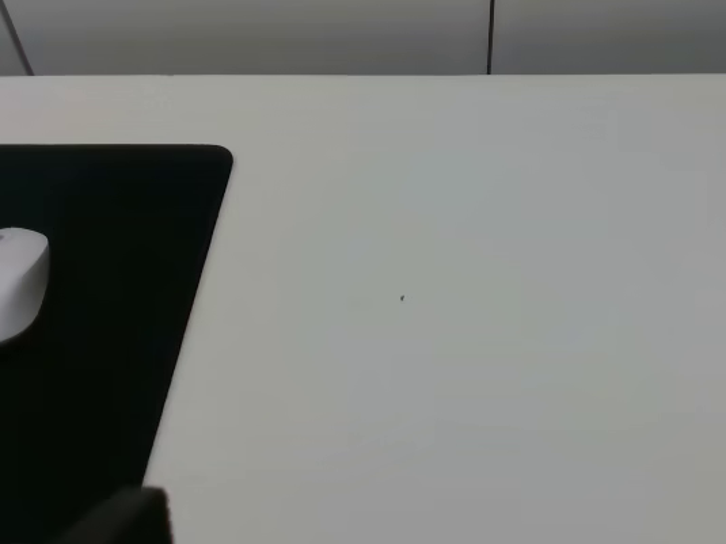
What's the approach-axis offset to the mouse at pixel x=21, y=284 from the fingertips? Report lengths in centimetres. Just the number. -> 35.1
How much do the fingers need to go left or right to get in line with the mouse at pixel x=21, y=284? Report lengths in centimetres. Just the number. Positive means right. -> -22.9
